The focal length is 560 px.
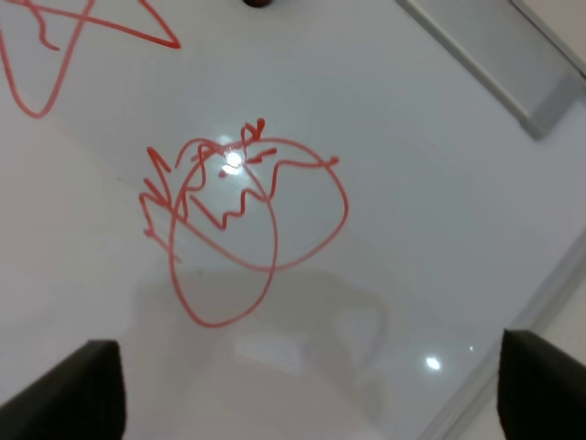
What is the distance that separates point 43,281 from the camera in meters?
0.28

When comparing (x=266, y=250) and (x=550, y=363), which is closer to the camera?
(x=550, y=363)

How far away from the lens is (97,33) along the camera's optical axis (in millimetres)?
285

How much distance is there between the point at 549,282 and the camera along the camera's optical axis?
0.34 metres

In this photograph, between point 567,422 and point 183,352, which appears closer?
point 567,422

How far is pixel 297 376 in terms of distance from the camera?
1.016ft

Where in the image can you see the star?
[55, 47]

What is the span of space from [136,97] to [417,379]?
0.22 m

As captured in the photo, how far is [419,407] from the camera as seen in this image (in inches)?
12.76

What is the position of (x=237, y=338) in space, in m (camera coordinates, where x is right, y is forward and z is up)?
(-0.031, 0.302, -0.063)

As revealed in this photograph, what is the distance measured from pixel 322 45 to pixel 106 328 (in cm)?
18.9

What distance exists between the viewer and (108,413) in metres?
0.11

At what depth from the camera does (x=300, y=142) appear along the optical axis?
11.99 inches

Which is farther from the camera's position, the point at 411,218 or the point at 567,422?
the point at 411,218

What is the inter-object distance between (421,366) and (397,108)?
148mm

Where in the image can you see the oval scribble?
(243, 221)

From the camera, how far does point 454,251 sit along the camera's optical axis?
32.4 cm

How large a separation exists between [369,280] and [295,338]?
0.05 meters

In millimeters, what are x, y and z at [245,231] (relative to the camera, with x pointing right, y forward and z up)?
(-27, 301, -5)
